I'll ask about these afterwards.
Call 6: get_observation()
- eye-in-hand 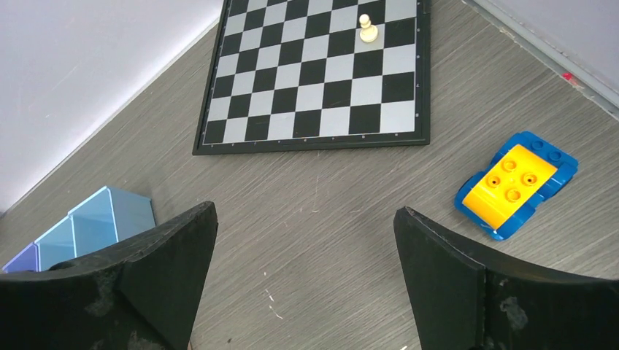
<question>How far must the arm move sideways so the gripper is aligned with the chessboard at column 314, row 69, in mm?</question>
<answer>About 6 mm to the right, I think.</answer>
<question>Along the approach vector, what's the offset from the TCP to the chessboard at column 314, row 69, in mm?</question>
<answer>276 mm from the fingertips.</answer>
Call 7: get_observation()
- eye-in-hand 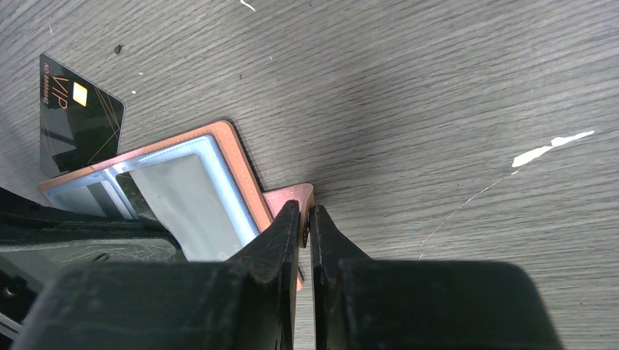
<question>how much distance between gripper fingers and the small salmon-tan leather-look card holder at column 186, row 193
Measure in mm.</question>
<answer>Distance is 69 mm.</answer>
